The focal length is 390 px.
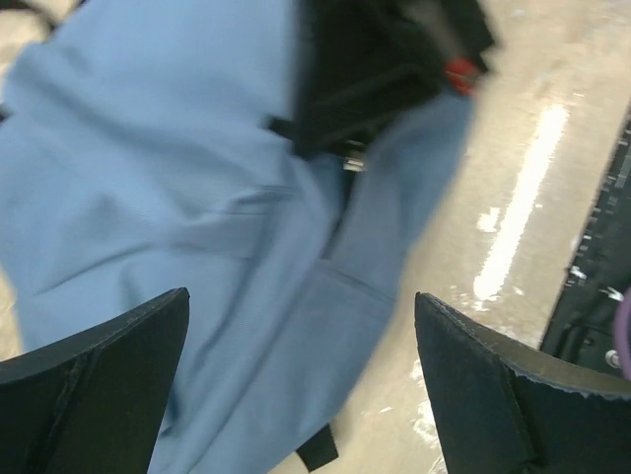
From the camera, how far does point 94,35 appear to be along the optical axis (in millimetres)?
255

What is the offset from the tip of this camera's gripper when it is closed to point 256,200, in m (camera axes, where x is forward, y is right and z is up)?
(0.078, -0.030, 0.047)

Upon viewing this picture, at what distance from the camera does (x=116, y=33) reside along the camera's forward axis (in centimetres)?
24.7

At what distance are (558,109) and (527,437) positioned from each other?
32.8cm

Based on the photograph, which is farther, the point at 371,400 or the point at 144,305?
the point at 371,400

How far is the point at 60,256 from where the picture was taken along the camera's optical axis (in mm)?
250

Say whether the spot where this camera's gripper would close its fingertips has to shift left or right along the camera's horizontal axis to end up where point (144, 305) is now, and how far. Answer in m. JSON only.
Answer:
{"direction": "left", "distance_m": 0.050}

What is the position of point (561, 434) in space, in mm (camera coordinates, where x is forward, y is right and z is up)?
(61, 38, -31)

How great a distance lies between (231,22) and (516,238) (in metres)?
0.26

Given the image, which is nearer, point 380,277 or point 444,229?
point 380,277

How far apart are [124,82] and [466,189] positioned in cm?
26.8

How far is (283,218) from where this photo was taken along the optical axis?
233 mm

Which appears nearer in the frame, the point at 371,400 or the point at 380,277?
the point at 380,277

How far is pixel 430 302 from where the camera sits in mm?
133

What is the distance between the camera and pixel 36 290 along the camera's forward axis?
0.26 meters

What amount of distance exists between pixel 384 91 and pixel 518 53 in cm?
23.4

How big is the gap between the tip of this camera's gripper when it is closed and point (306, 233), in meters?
0.09

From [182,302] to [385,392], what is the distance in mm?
233

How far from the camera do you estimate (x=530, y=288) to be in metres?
0.31

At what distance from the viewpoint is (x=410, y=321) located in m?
0.32

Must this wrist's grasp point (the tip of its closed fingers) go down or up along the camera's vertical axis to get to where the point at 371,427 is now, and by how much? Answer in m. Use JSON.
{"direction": "down", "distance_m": 0.132}

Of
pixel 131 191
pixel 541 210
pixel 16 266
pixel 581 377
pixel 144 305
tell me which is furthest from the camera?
pixel 541 210

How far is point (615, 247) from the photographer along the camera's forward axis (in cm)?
29.6

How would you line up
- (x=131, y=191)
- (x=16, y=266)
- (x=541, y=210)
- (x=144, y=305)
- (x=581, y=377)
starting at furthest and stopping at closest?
(x=541, y=210) > (x=16, y=266) > (x=131, y=191) > (x=144, y=305) > (x=581, y=377)

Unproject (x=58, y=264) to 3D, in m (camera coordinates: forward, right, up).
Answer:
(0.252, -0.175, -0.016)

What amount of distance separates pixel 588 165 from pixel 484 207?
8.7 centimetres

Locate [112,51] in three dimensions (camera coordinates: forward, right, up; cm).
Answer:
(24.8, -13.7, 12.3)
